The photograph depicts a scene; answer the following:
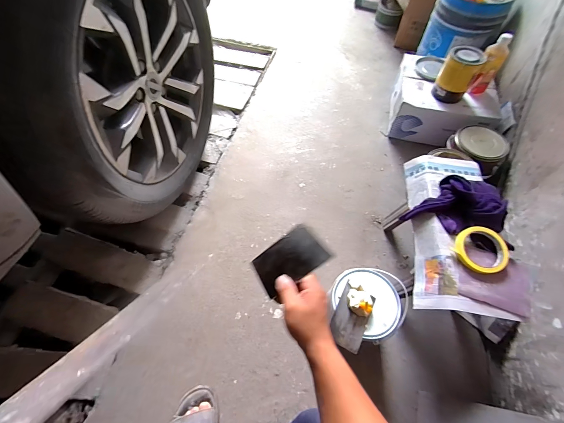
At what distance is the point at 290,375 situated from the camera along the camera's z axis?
2.248 ft

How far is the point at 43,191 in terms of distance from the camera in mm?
500

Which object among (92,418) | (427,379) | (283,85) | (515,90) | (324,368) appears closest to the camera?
(324,368)

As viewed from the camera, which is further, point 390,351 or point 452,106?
point 452,106

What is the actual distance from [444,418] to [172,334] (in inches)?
25.76

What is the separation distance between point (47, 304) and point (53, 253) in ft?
0.507

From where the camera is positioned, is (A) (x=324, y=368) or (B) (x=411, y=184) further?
(B) (x=411, y=184)

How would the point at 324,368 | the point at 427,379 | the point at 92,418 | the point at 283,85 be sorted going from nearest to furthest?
the point at 324,368 → the point at 92,418 → the point at 427,379 → the point at 283,85

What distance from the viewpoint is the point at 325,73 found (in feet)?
4.446

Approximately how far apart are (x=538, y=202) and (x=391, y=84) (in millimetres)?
825

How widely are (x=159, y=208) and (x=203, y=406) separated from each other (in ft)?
1.739

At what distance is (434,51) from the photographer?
1.180 meters

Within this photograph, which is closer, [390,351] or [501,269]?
[501,269]

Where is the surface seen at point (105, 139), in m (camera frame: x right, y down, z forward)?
(-0.372, -0.152, 0.583)

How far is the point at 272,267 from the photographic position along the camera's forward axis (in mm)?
453

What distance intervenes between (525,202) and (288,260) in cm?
74.6

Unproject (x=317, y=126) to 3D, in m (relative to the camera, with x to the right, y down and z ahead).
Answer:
(0.148, -0.355, 1.152)

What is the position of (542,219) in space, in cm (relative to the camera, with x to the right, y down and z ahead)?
(65.2, 1.9, 69.1)

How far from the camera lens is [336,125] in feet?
3.784

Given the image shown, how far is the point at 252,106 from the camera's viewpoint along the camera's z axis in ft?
3.970

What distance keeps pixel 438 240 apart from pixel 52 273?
110.8 centimetres

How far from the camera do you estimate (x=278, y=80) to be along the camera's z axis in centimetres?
130.8

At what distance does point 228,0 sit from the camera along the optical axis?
157.4 centimetres
